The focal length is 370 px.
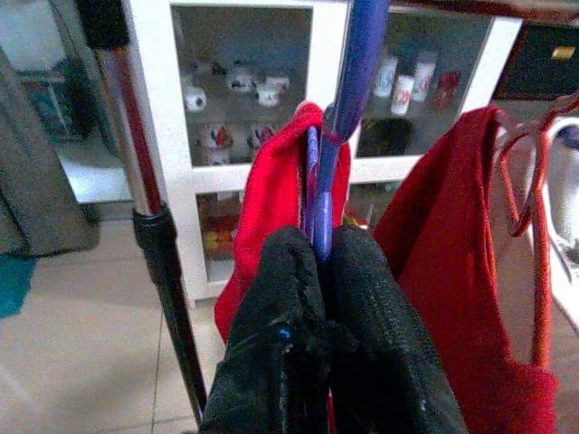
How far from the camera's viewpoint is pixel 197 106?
72.2 cm

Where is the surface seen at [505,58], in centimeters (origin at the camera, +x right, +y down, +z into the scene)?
(44.3, -31.2, 73.0)

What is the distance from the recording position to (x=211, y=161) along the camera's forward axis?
2.537 feet

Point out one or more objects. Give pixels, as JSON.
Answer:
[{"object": "purple plastic hanger", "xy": [328, 172]}]

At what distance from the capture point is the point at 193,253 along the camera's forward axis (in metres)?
0.88

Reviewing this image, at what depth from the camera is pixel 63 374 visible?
0.86 m

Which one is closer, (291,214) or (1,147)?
(291,214)

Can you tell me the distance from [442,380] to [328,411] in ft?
0.07

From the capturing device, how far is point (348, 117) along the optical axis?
6.7 cm

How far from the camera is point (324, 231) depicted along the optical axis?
8.6cm

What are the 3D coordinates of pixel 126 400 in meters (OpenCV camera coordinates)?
(-0.369, 0.434, 0.826)

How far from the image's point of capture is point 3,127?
0.84 metres

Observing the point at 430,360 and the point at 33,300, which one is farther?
the point at 33,300

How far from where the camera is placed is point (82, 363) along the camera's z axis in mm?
878

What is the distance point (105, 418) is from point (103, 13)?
0.88m

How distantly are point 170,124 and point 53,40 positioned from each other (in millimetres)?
559

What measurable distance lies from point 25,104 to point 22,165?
0.494 feet

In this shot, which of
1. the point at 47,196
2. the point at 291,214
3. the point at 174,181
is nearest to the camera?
the point at 291,214
